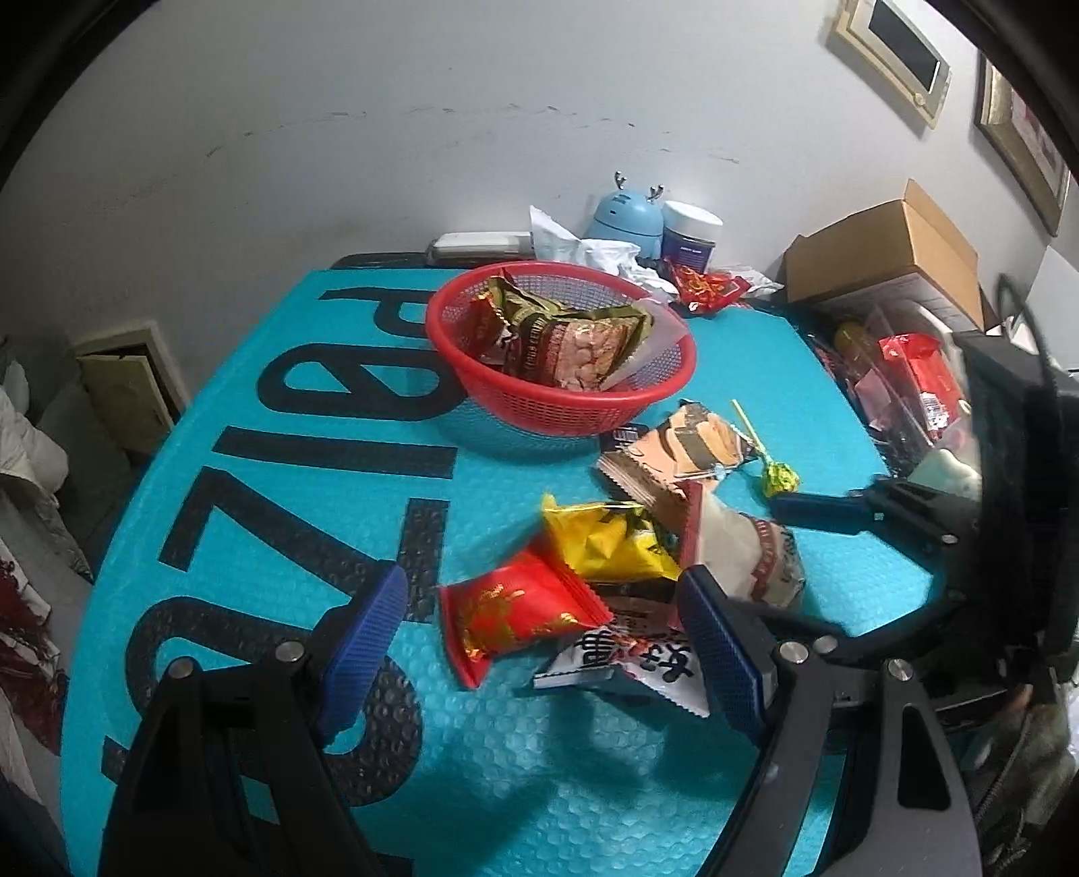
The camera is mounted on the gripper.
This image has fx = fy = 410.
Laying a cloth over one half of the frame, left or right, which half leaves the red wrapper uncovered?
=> Left
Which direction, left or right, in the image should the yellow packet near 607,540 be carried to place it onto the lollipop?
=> Right
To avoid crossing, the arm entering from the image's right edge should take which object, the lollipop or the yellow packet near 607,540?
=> The lollipop
